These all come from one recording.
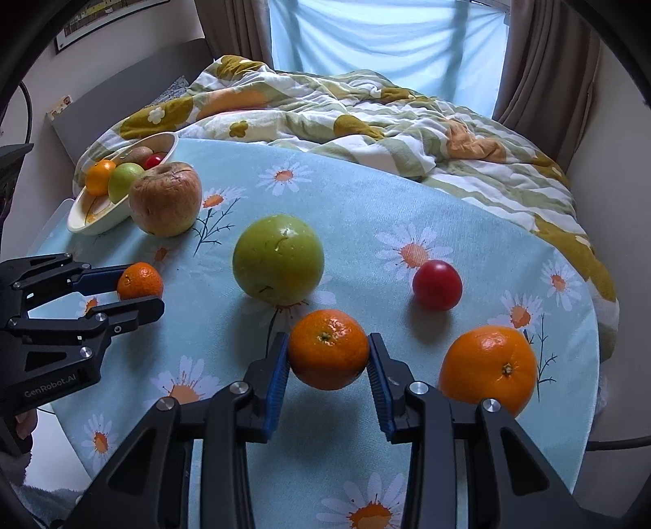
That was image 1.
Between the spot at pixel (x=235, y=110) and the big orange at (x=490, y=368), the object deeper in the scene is the spot at pixel (x=235, y=110).
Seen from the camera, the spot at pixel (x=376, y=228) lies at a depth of 7.6in.
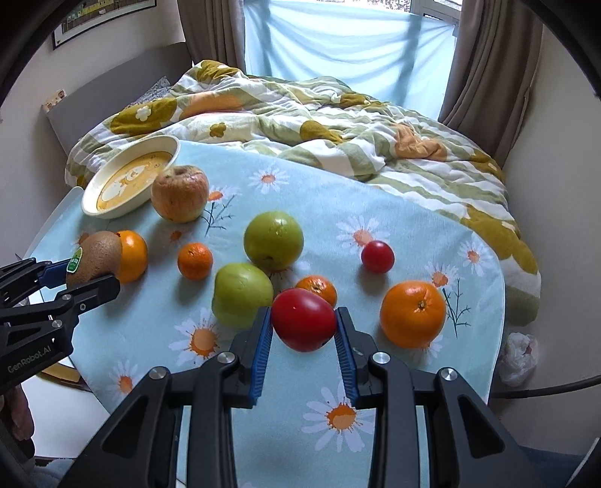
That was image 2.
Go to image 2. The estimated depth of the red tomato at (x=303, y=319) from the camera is 4.1in.
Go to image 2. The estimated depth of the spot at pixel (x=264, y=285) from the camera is 6.8in.
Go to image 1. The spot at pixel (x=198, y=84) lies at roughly 29.9in from the camera.
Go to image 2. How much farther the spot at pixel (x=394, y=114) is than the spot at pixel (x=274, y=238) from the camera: 24.7in.
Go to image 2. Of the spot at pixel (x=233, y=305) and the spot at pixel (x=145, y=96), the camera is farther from the spot at pixel (x=145, y=96).
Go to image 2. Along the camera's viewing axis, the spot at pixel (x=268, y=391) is 6.4in out.
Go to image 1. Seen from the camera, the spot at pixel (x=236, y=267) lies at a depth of 5.3in.
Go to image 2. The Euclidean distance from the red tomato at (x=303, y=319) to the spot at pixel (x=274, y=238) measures 3.8in.
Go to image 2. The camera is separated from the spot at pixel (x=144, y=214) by 10.5in.
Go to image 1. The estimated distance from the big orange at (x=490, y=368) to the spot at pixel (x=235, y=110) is 38.4in.
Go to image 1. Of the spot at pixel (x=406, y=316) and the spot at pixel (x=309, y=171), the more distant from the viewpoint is the spot at pixel (x=309, y=171).
